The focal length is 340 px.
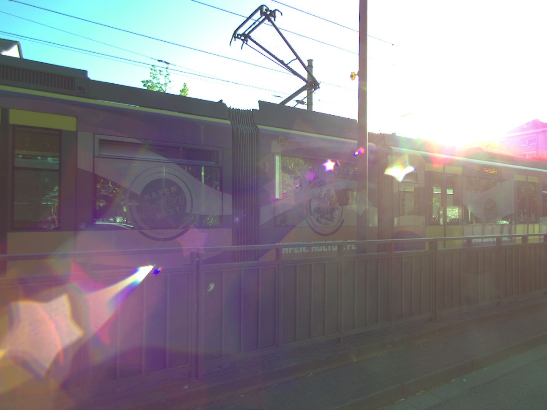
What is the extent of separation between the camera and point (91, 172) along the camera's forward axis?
14.3ft

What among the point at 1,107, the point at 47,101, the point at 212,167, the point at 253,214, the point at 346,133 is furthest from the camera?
the point at 346,133

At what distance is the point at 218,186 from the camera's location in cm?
545

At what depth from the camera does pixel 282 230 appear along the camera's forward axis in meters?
6.01

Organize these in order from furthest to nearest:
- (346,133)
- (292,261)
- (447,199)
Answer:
(447,199) → (346,133) → (292,261)

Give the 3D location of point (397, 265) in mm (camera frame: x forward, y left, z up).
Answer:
(3674, -1320, -626)

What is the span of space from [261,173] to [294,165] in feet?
10.0

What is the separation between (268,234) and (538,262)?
13.8 feet

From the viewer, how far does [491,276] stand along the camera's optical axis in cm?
470

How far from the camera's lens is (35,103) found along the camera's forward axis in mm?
4015

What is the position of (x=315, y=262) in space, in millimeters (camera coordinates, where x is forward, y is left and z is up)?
(6403, -776, -1046)

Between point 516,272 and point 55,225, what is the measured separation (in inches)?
254

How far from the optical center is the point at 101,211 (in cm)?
444

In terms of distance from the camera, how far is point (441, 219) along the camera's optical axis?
912cm

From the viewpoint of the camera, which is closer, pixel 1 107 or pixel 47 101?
pixel 1 107

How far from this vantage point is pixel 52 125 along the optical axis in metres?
4.13

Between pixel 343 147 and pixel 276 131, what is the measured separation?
5.27 feet

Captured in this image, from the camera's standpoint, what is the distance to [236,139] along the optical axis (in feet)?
18.4

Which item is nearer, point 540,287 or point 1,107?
point 1,107

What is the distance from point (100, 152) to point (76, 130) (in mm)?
389

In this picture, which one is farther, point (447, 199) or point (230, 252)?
point (447, 199)

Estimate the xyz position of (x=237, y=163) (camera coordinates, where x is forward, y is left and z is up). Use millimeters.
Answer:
(5584, 603, 660)

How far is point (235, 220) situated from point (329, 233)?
6.52ft
